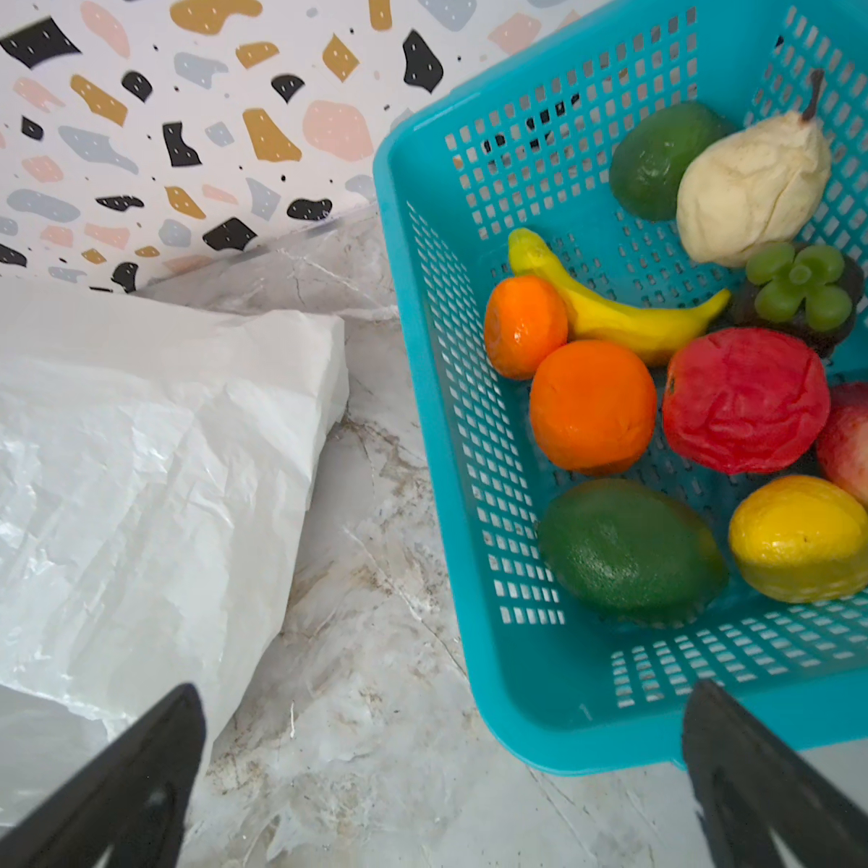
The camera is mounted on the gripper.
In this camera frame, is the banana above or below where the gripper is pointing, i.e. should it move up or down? up
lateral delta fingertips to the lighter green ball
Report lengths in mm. 136 right
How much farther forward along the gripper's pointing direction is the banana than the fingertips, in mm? 227
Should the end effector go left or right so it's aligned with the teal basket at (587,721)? right
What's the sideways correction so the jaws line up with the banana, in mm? 107 right
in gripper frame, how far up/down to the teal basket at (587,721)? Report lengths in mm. 75 down
